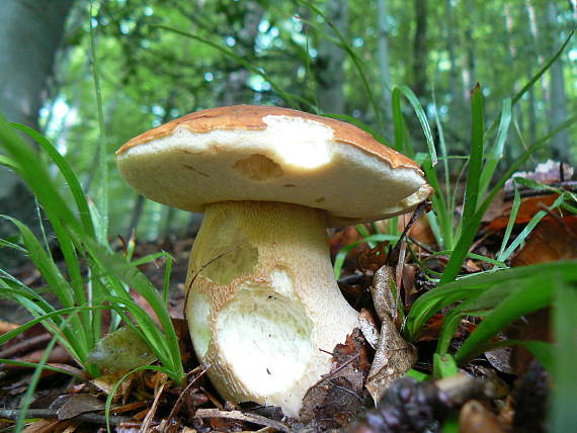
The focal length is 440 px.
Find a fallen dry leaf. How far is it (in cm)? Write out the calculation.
Position in the image: (388, 339)
Endpoints: (380, 399), (386, 265)
Apparent size = sqrt((386 - 380)**2 + (399 - 265)**2) = 134 px
Physical size ~ 5.2 cm
Depth = focal length * physical size / apparent size = 440 * 5.2 / 134 = 17.1 cm
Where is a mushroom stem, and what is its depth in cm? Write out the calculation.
Position in the image: (265, 300)
Endpoints: (253, 201), (285, 414)
Apparent size = sqrt((285 - 253)**2 + (414 - 201)**2) = 215 px
Physical size ~ 9.3 cm
Depth = focal length * physical size / apparent size = 440 * 9.3 / 215 = 19.0 cm
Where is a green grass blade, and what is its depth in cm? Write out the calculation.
Position in the image: (469, 188)
Endpoints: (452, 279), (479, 87)
Apparent size = sqrt((479 - 452)**2 + (279 - 87)**2) = 194 px
Physical size ~ 7.4 cm
Depth = focal length * physical size / apparent size = 440 * 7.4 / 194 = 16.8 cm
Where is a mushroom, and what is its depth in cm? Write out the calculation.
Position in the image: (268, 236)
Endpoints: (265, 108), (274, 403)
Apparent size = sqrt((274 - 265)**2 + (403 - 108)**2) = 295 px
Physical size ~ 12.3 cm
Depth = focal length * physical size / apparent size = 440 * 12.3 / 295 = 18.3 cm
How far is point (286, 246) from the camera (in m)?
0.199
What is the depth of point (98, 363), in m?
0.185
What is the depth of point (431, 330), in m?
0.177
